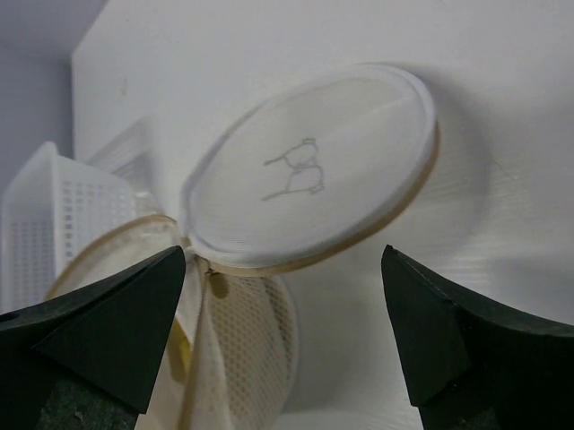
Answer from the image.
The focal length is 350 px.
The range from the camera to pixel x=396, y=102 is 221 millimeters.
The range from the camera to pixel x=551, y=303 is 168 millimeters.
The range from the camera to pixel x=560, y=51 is 167 millimeters.
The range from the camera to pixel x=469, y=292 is 95 millimeters.
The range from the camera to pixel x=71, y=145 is 725 millimeters.
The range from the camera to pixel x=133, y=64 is 501 millimeters.
